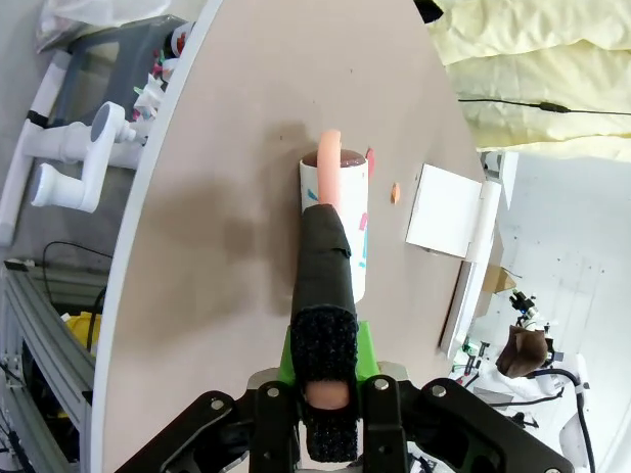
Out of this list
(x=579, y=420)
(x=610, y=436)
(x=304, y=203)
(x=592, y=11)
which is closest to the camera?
(x=304, y=203)

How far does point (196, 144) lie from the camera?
0.563 feet

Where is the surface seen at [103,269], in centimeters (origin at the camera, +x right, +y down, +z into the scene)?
(-60.4, 8.7, 93.3)

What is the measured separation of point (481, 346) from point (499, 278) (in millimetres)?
1009

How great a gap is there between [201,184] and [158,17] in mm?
619

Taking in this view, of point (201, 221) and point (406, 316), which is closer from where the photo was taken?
point (201, 221)

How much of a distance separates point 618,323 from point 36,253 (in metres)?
4.608

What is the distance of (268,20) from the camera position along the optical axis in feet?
0.612

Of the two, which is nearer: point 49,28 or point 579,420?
point 49,28

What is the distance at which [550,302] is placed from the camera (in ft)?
11.360

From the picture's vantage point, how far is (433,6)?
0.610 m

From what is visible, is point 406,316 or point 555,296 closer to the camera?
point 406,316

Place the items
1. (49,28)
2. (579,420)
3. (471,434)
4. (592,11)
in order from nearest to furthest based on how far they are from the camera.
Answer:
(471,434) → (592,11) → (49,28) → (579,420)

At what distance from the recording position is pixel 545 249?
362.0cm

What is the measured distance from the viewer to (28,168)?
2.291 feet

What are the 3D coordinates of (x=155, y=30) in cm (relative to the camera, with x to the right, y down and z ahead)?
(-28.6, -37.4, 55.2)

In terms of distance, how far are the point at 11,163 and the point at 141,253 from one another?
33.08 inches

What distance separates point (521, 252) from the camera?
12.404 ft

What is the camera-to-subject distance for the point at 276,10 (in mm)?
189

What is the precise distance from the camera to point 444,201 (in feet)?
1.473

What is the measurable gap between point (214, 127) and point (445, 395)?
158 millimetres

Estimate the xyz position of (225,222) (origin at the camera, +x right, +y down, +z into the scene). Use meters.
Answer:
(-0.050, -0.008, 0.199)

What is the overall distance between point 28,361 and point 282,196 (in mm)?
788
